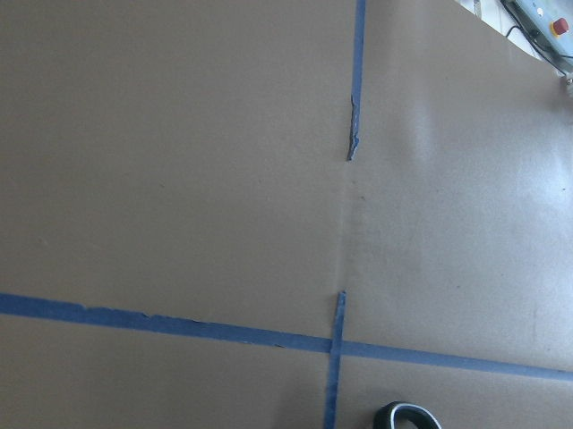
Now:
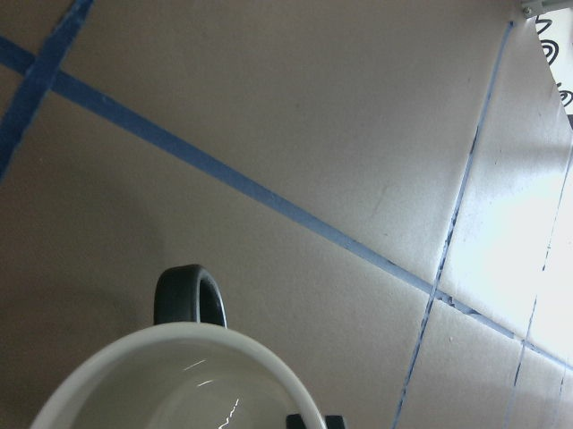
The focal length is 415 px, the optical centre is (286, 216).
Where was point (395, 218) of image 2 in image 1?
[551, 332]
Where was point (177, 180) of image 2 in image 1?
[411, 377]
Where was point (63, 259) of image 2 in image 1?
out of view
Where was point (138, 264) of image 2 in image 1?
out of view
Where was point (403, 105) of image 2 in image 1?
[524, 243]
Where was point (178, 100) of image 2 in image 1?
[397, 325]
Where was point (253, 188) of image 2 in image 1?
[452, 359]
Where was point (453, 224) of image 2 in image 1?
out of view
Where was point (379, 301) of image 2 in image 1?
[563, 407]
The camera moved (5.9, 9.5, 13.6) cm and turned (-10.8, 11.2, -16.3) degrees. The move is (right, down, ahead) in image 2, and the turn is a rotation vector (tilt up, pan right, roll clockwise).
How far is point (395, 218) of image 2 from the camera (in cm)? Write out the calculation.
Match in image 1: (551, 332)
Lens distortion: small
Without the rotation = (551, 332) rotated by (10.8, -11.2, 16.3) degrees = (414, 295)
Parallax in y = 295 - 218 = 77 px
Pixels from centre = 295 - 216 = 79 px
Depth = (focal length * move down - pixels from centre * move ahead) / parallax = (415 * 9.5 - 79 * 13.6) / 77 = (3942.5 - 1074.4) / 77 = 2868.1 / 77 = 37.2 cm
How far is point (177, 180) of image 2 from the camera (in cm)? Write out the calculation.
Match in image 1: (411, 377)
Lens distortion: small
Without the rotation = (411, 377) rotated by (10.8, -11.2, 16.3) degrees = (288, 305)
Parallax in y = 305 - 180 = 125 px
Pixels from centre = 305 - 216 = 89 px
Depth = (focal length * move down - pixels from centre * move ahead) / parallax = (415 * 9.5 - 89 * 13.6) / 125 = (3942.5 - 1210.4) / 125 = 2732.1 / 125 = 21.9 cm
